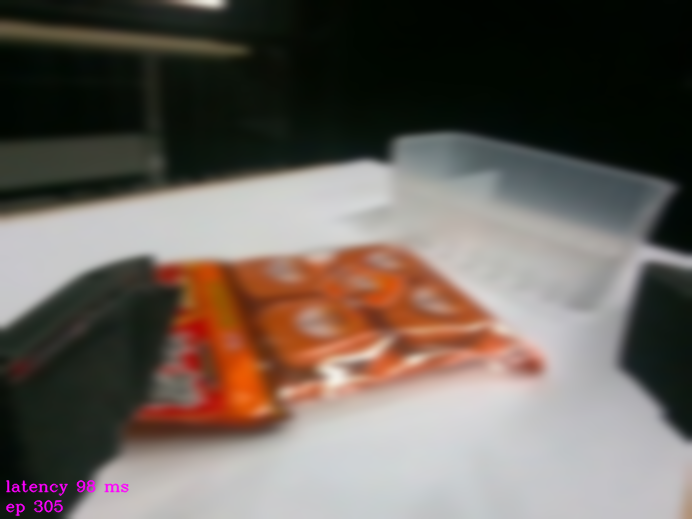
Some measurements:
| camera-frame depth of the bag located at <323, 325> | 27.7 centimetres. |
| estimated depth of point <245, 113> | 260.0 centimetres. |
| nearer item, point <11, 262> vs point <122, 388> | Point <122, 388>. |
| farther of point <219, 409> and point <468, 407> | Point <468, 407>. |
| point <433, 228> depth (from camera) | 44.7 centimetres. |
